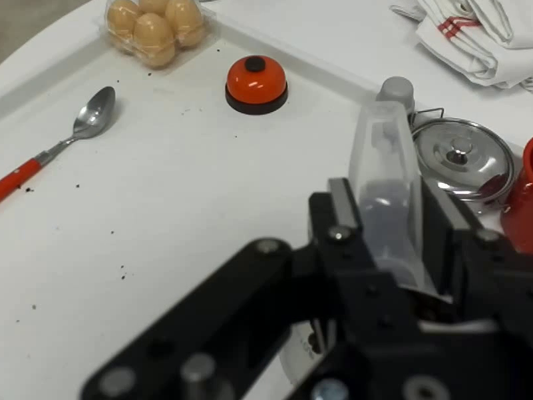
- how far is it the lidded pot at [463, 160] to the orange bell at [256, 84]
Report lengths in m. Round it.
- approx 0.22 m
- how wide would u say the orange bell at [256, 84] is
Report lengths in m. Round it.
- Roughly 0.07 m.
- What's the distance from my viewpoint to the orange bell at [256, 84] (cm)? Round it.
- The camera is 51 cm from the orange bell at [256, 84].
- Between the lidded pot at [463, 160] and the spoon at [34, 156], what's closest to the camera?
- I'd say the lidded pot.
